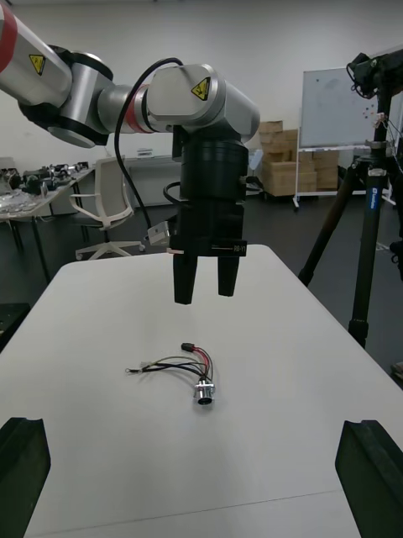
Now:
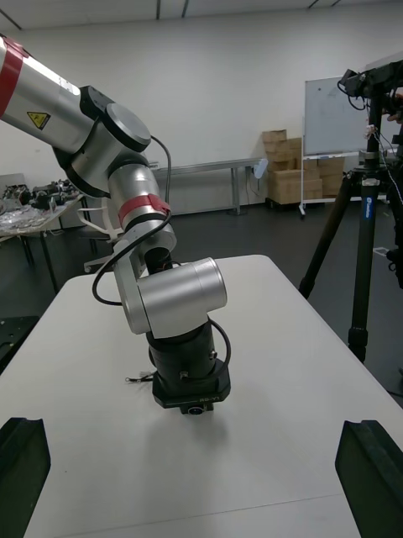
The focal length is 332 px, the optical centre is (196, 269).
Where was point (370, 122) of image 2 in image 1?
[379, 110]
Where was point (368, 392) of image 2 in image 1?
[377, 386]
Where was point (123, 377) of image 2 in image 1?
[123, 367]
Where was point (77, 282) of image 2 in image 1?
[71, 268]
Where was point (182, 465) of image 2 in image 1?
[189, 459]
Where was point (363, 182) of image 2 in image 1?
[370, 172]
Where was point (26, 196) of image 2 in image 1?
[16, 180]
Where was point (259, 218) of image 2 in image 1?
[253, 210]
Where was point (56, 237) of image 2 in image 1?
[47, 223]
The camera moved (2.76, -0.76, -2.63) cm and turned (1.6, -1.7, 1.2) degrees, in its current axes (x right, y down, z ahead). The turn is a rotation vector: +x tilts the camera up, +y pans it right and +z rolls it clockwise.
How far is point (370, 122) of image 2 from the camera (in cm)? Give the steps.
Match in image 1: (379, 110)
Lens distortion: small
With the camera's turn undone = (379, 110) rotated by (-1.6, 1.7, -1.2) degrees = (386, 115)
Disparity in x = 386 − 370 = 16 px
Pixels from centre = 386 − 196 = 190 px
Depth = (focal length × move right − pixels from centre × move ahead) / disparity = (332 × 2.76 − 190 × (-2.63)) / 16 = (916.32 − (-499.7)) / 16 = 1416.02 / 16 = 88.5 cm
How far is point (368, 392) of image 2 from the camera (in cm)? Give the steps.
Match in image 1: (377, 386)
Lens distortion: small
With the camera's turn undone = (377, 386) rotated by (-1.6, 1.7, -1.2) degrees = (395, 395)
Disparity in x = 395 − 368 = 27 px
Pixels from centre = 395 − 196 = 199 px
Depth = (focal length × move right − pixels from centre × move ahead) / disparity = (332 × 2.76 − 199 × (-2.63)) / 27 = (916.32 − (-523.37)) / 27 = 1439.69 / 27 = 53.3 cm
